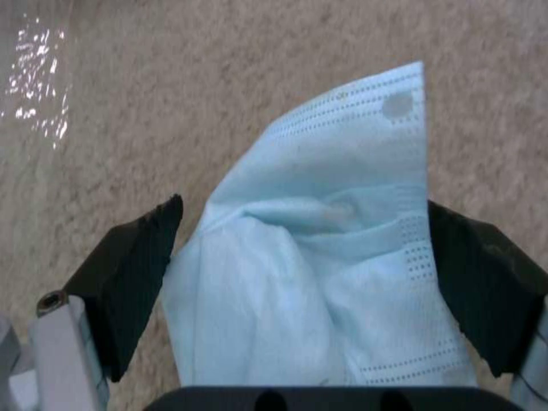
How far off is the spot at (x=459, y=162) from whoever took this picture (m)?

0.13 m

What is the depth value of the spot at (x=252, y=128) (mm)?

148 mm

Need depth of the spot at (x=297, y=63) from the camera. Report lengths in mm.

155 mm

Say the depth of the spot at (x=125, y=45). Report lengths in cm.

17 cm

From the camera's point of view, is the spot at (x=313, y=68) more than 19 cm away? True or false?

false

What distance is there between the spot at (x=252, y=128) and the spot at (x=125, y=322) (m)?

0.09 m

